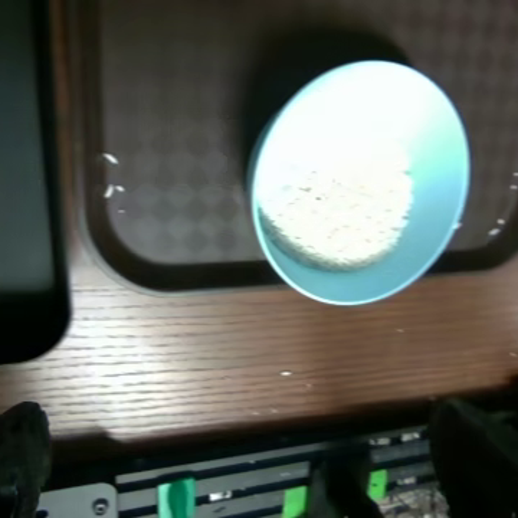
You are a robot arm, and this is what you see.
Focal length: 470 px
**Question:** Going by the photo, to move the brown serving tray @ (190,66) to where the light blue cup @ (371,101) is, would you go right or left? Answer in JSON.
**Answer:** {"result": "right"}

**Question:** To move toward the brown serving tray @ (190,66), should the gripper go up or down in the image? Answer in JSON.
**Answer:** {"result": "up"}

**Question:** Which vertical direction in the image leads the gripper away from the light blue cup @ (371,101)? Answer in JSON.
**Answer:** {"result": "down"}

